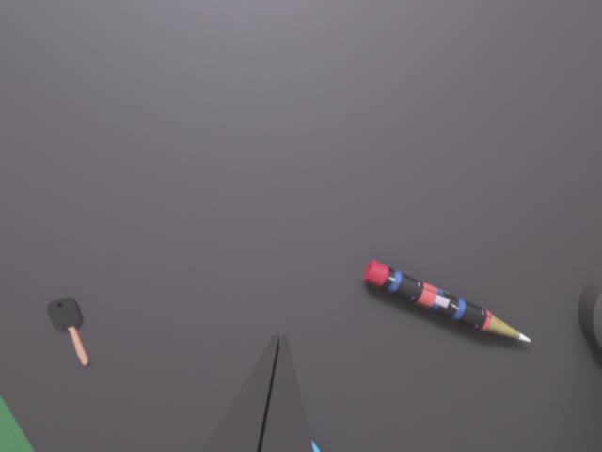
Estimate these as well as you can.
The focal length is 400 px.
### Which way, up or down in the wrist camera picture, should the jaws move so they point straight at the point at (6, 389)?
Down

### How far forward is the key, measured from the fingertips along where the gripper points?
5.6 inches

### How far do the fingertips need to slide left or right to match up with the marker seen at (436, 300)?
4.1 inches to the right

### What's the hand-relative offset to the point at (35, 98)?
7.4 inches to the left, then 4.4 inches up, then 6.0 inches forward

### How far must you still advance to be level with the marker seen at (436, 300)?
5.3 inches

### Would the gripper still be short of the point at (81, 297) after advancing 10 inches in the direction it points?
Nope

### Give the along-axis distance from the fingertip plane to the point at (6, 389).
5.6 inches

